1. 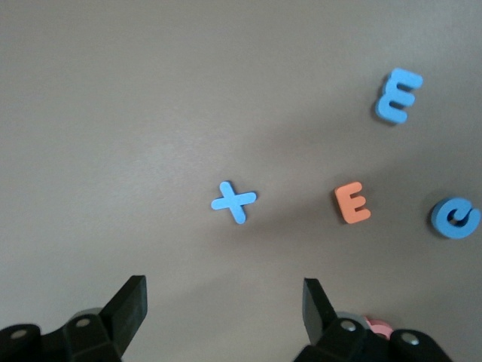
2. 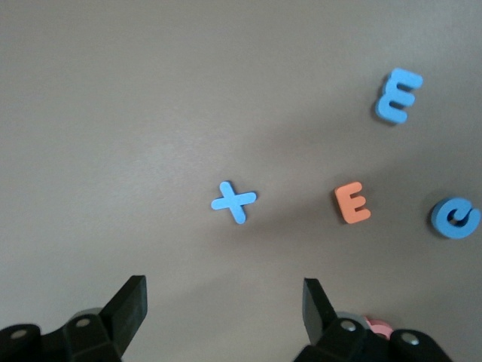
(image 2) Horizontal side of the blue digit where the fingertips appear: left
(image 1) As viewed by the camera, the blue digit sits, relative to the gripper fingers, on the right.
